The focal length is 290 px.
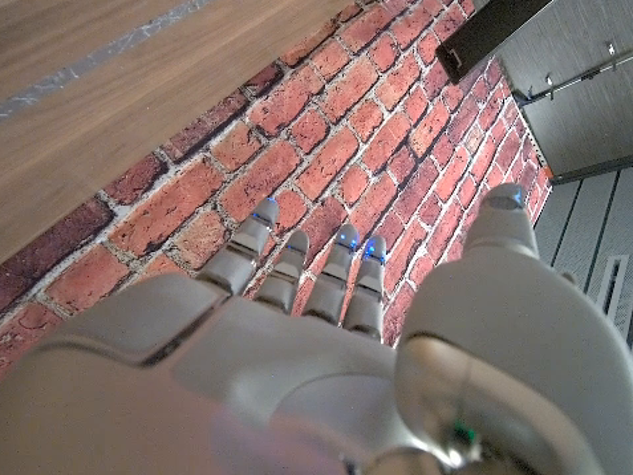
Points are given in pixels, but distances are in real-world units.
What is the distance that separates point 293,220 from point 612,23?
1.919 meters

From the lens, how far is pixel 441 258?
0.744m

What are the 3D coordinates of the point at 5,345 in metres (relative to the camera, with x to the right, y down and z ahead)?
(-0.390, 0.128, 0.412)

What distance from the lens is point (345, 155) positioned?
0.639 m

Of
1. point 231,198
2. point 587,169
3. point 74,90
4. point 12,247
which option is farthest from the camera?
point 587,169

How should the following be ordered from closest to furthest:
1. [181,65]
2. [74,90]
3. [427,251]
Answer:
1. [74,90]
2. [181,65]
3. [427,251]

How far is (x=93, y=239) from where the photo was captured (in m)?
0.458

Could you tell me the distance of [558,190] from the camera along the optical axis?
1858mm

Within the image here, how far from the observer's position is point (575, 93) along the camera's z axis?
159.1 cm

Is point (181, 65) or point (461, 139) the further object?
point (461, 139)

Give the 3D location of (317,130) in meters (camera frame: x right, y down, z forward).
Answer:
(0.006, -0.204, 0.621)

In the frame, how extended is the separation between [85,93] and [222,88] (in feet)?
0.863

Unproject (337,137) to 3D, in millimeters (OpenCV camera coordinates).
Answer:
(48, -197, 636)

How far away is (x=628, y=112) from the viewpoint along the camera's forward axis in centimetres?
147.7

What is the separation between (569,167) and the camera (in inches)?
72.39

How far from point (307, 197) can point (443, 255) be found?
404mm

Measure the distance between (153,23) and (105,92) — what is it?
0.249ft

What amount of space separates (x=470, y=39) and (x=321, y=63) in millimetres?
454

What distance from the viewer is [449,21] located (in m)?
0.841

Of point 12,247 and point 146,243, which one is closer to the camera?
point 12,247

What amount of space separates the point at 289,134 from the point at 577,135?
2.043 meters

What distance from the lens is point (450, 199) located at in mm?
775

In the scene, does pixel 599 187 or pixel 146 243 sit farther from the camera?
pixel 599 187
